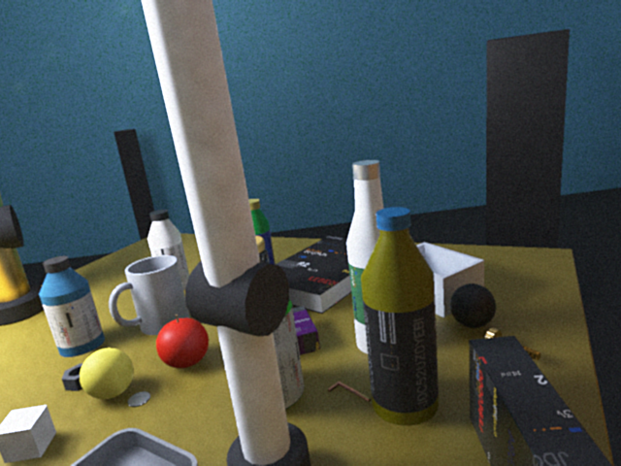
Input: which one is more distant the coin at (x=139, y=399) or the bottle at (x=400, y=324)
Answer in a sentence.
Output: Of the pair the coin at (x=139, y=399) and the bottle at (x=400, y=324), the one farther out is the coin.
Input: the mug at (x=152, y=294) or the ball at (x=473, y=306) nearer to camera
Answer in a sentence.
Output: When the mug at (x=152, y=294) and the ball at (x=473, y=306) are compared by distance to the camera, the closer is the ball.
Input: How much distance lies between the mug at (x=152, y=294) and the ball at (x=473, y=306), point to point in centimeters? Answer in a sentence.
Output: The real-world distance between the mug at (x=152, y=294) and the ball at (x=473, y=306) is approximately 43.5 cm.
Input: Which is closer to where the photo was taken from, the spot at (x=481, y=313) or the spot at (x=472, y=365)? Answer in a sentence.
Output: Measured from the camera, the closer of the spot at (x=481, y=313) and the spot at (x=472, y=365) is the spot at (x=472, y=365).
